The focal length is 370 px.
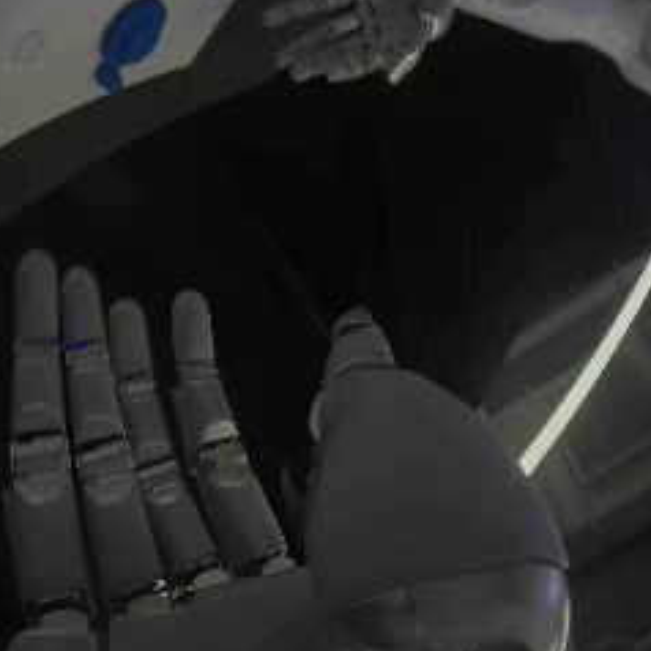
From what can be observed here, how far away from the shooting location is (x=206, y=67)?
455mm

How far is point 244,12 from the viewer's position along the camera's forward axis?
0.401 metres

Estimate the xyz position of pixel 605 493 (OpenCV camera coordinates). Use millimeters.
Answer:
(1841, 834, 1913)

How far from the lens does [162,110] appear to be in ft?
1.488

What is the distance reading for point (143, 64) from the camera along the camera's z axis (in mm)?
326

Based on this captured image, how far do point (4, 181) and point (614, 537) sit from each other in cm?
302.1

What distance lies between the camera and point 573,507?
78.96 inches

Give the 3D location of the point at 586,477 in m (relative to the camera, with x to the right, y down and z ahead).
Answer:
(1.689, 0.744, 1.957)

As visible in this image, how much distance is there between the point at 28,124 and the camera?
9.17 inches

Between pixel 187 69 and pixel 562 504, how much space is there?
2.657m

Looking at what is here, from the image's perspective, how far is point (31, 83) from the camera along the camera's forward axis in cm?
20.1

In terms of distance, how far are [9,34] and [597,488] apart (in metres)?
2.820

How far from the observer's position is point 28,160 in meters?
0.265

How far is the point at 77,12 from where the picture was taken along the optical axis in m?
0.187

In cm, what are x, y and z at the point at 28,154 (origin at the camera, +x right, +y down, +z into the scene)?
(-27.1, -13.3, 25.9)

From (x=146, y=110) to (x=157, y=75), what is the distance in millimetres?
55
